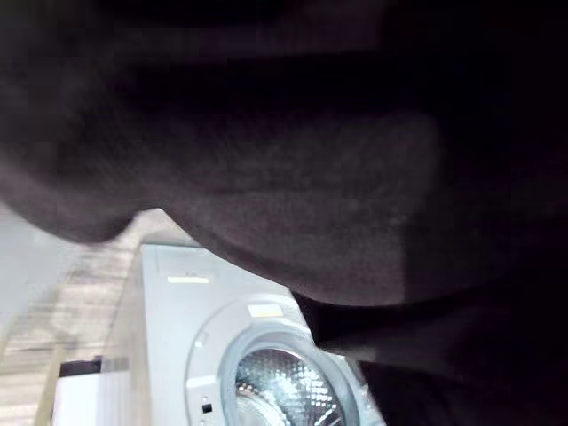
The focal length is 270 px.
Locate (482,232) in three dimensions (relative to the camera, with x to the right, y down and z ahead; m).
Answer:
(0.045, 0.003, 0.063)

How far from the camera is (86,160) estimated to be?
0.238ft

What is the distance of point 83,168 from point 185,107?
37 millimetres

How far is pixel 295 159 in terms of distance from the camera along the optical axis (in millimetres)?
63

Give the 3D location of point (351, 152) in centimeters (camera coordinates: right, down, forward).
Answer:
(1.4, -1.5, 6.0)

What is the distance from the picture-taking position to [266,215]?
7.3 cm

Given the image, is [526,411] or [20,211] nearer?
[526,411]

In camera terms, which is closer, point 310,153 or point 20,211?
point 310,153

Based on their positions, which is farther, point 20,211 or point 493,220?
point 20,211

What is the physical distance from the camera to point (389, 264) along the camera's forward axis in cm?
7.3

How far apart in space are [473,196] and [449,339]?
0.040 meters

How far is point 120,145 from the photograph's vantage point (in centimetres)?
6.9

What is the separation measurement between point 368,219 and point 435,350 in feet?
0.139

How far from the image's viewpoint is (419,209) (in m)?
0.065

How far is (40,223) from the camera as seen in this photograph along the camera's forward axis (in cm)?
9.0

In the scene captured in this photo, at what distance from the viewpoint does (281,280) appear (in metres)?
0.092

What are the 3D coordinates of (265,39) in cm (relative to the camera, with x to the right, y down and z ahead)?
(-0.5, -3.6, 5.3)

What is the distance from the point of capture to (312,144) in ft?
0.199
